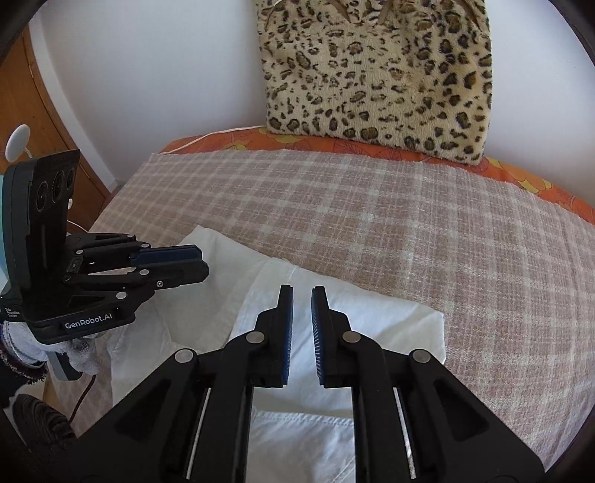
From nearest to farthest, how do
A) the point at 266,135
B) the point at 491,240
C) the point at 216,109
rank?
the point at 491,240 < the point at 266,135 < the point at 216,109

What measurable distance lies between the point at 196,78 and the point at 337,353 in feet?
1.956

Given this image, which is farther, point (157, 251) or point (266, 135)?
point (266, 135)

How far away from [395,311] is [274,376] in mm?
117

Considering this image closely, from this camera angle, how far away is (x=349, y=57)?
24.8 centimetres

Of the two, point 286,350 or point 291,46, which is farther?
point 291,46

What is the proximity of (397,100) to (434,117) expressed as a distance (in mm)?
57

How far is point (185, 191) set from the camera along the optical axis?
0.337 metres

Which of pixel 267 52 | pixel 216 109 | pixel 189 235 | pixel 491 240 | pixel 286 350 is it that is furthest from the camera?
pixel 216 109

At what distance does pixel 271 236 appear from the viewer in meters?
0.242

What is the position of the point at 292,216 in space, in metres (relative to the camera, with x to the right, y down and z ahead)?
(-0.006, -0.021, 0.251)

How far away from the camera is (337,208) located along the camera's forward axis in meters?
0.246

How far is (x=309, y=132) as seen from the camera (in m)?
0.344

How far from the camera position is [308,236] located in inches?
9.09

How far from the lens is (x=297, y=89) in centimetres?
31.4

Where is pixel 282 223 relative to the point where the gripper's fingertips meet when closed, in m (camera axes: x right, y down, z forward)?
(-0.018, -0.049, 0.120)

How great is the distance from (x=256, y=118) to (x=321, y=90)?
8.02 inches

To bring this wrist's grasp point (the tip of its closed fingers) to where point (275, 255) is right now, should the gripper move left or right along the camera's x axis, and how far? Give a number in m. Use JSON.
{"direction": "left", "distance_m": 0.024}

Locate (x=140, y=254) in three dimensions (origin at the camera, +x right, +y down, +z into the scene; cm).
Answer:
(-12.3, 1.5, 14.8)

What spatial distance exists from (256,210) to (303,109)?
188 mm

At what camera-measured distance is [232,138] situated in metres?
0.421

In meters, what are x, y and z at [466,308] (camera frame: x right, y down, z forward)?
(0.145, 0.063, 0.152)

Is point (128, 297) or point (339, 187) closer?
point (128, 297)

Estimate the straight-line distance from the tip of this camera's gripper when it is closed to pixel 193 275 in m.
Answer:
0.080

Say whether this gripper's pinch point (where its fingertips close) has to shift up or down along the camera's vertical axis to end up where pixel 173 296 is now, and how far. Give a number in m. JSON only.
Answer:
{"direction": "down", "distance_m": 0.025}

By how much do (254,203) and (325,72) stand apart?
0.221 metres

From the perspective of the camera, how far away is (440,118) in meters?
0.232
